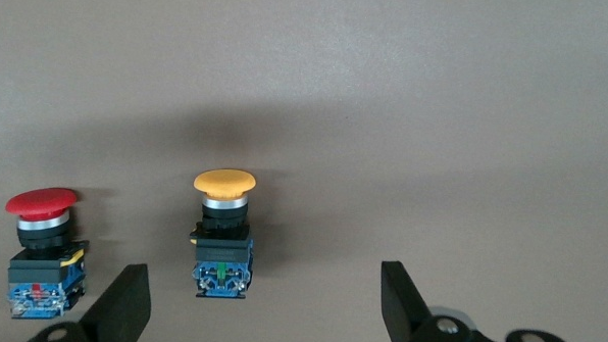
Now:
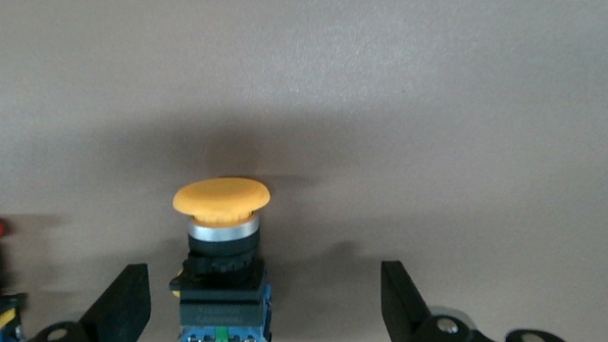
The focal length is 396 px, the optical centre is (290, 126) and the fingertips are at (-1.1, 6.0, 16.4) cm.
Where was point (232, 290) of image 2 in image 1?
[229, 240]
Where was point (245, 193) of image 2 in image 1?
[240, 180]
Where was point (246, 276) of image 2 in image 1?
[238, 232]
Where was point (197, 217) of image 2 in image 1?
[209, 194]
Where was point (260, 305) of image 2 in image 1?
[246, 250]
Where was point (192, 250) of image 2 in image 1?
[204, 214]
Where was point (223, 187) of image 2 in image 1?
[226, 175]
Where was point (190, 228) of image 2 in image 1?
[204, 200]
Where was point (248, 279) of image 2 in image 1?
[239, 234]
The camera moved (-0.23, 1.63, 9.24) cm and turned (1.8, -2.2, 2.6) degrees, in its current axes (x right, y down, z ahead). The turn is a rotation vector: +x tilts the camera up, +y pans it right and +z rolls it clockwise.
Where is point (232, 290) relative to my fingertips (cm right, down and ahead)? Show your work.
Match in image 1: (229, 240)
Lens distortion: small
Without the rotation = (229, 240) rotated by (-1.8, 2.2, -2.6) degrees = (249, 255)
Disparity in y = 255 - 290 = -35 px
Pixels from centre = 255 - 126 = 129 px
Depth = (focal length × move down - pixels from centre × move ahead) / disparity = (396 × 1.63 - 129 × 9.24) / (-35) = (645.48 - 1191.96) / (-35) = -546.48 / (-35) = 15.6 cm
Right of the camera = (x - centre x) × depth / focal length = (232 - 290) × 15.6 / 396 = -2.3 cm
Down from the camera = (y - centre y) × depth / focal length = (290 - 126) × 15.6 / 396 = 6.5 cm
From the fingertips = (right, down, depth) - fingertips = (-2.3, 6.5, 15.6) - (-1.1, 6.0, 16.4) = (-1.2, 0.5, -0.8) cm
If I closed now, would that point be between the fingertips? yes
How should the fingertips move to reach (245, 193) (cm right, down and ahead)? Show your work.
Match in image 1: (240, 180)
Lens distortion: small
Without the rotation = (240, 180) rotated by (-1.8, 2.2, -2.6) degrees = (258, 194)
Disparity in x = 258 - 245 = 13 px
Pixels from centre = 258 - 290 = -32 px
Depth = (focal length × move right - pixels from centre × move ahead) / disparity = (396 × (-0.23) - (-32) × 9.24) / 13 = (-91.08 - (-295.68)) / 13 = 204.6 / 13 = 15.7 cm
Right of the camera = (x - centre x) × depth / focal length = (245 - 290) × 15.7 / 396 = -1.8 cm
Down from the camera = (y - centre y) × depth / focal length = (193 - 126) × 15.7 / 396 = 2.7 cm
From the fingertips = (right, down, depth) - fingertips = (-1.8, 2.7, 15.7) - (-1.1, 6.0, 16.4) = (-0.7, -3.3, -0.7) cm
If I closed now, would that point be between the fingertips? no
